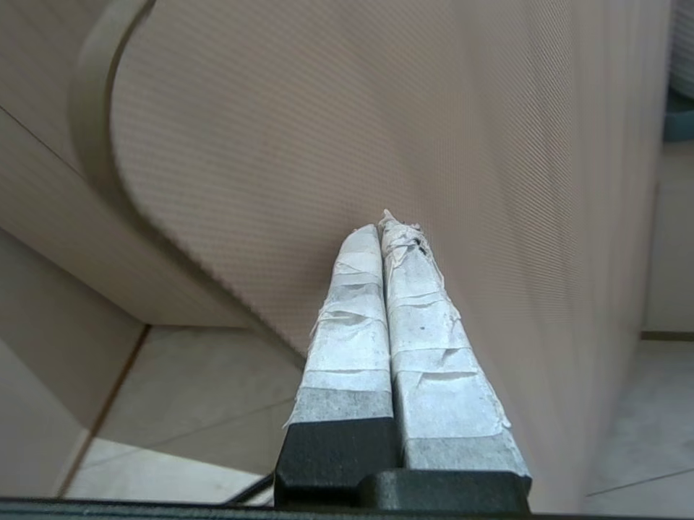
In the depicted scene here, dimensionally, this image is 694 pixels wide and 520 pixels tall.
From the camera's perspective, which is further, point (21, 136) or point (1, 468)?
point (1, 468)

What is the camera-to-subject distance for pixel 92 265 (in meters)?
1.080

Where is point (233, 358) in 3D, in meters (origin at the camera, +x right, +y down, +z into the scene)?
(-0.297, 0.260, 1.221)

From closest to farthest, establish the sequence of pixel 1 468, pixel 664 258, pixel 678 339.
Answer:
pixel 664 258, pixel 678 339, pixel 1 468

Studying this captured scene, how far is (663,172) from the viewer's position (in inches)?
21.06

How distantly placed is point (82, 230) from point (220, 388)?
0.508 m

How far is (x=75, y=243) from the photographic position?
0.998m

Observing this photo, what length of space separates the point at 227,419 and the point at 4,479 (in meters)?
0.544

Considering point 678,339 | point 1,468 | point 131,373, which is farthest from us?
point 131,373

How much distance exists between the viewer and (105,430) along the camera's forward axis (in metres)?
1.273

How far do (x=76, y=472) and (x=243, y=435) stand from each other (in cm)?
52.5

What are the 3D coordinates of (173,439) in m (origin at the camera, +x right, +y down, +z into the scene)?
(-0.435, 0.450, 1.155)

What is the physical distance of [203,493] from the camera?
1.027 meters

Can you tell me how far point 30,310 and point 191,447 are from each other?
0.532m

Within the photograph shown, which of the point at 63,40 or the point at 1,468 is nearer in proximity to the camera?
the point at 63,40

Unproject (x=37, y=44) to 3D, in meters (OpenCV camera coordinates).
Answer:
(-0.367, -0.256, 0.544)

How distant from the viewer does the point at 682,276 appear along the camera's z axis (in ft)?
2.146

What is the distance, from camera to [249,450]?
1.048 meters

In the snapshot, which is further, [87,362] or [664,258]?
[87,362]

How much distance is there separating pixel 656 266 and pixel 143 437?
1.200m

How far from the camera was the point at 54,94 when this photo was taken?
2.008ft

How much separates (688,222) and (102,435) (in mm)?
1404

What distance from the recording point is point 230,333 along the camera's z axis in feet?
4.184
